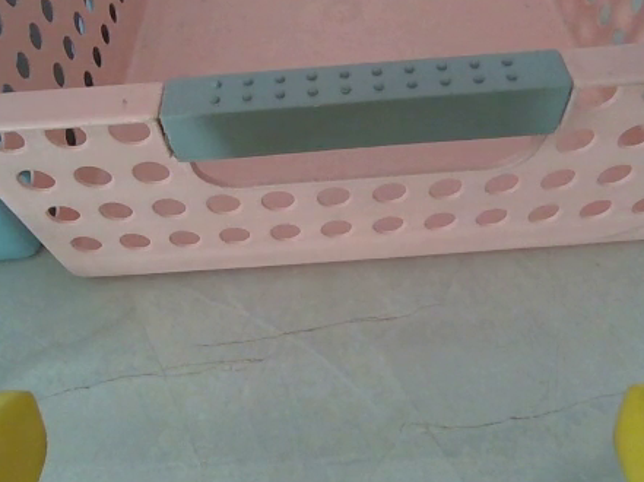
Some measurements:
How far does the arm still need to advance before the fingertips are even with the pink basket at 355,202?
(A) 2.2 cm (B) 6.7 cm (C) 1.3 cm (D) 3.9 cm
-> (B)
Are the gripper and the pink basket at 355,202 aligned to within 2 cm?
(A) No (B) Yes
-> (B)
